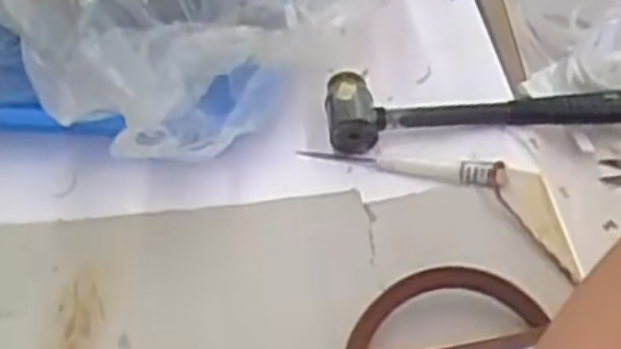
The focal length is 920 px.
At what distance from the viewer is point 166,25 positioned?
53.9 cm

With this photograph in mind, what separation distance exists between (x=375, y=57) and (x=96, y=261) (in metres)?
0.228

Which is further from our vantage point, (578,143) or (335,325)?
(578,143)

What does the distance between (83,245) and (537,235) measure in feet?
0.831

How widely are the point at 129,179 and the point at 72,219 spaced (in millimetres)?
41

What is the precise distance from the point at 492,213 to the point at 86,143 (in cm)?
24.9

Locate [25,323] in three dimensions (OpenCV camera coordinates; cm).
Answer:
(-14.7, 7.8, 49.7)

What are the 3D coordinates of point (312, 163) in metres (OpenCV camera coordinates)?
(0.002, -0.007, 0.573)

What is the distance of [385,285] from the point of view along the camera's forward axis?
0.490 m

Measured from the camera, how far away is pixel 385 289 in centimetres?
48.4

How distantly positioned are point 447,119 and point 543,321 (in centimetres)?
17.3

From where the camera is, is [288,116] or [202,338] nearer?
[202,338]

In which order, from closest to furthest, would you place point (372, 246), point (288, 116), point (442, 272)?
point (442, 272)
point (372, 246)
point (288, 116)

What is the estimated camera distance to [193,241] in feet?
1.726

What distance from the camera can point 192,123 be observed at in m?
0.545

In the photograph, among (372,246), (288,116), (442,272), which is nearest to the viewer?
(442,272)

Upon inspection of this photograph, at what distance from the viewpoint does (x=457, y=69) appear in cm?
64.7

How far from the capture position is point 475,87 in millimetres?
656

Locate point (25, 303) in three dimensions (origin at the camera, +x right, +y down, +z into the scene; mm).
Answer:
(-150, 69, 507)

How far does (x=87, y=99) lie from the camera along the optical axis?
1.622ft

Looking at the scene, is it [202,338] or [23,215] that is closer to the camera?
[202,338]

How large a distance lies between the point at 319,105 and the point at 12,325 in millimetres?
224

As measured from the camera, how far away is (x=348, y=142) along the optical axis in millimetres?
564
